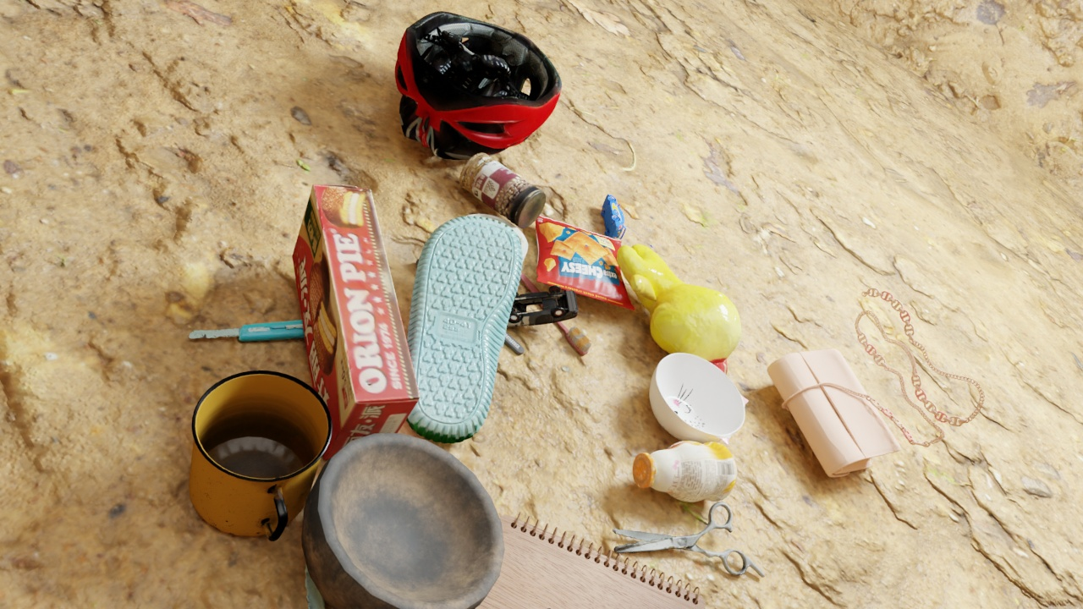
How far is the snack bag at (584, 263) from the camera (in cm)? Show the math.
Edge pixels: (536, 220), (634, 308)
Real size ≈ 17.0 cm
Apparent size = √((634 − 536)² + (308 − 220)²) = 132 px
Focal length ≈ 780 px
Distance from the camera = focal length × real size ÷ apparent size = 780 × 17.0 ÷ 132 = 100.5 cm
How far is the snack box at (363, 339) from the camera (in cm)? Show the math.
Edge pixels: (326, 184), (371, 434)
Real size ≈ 23.7 cm
Apparent size = √((371 − 326)² + (434 − 184)²) = 254 px
Distance from the camera = focal length × real size ÷ apparent size = 780 × 23.7 ÷ 254 = 72.8 cm
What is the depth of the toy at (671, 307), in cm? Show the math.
Edge pixels: (616, 258), (741, 337)
Real size ≈ 18.6 cm
Apparent size = √((741 − 616)² + (337 − 258)²) = 148 px
Distance from the camera = focal length × real size ÷ apparent size = 780 × 18.6 ÷ 148 = 98.0 cm
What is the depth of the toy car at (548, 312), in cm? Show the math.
Edge pixels: (510, 312), (578, 307)
Real size ≈ 7.9 cm
Apparent size = √((578 − 510)² + (312 − 307)²) = 68 px
Distance from the camera = focal length × real size ÷ apparent size = 780 × 7.9 ÷ 68 = 90.6 cm
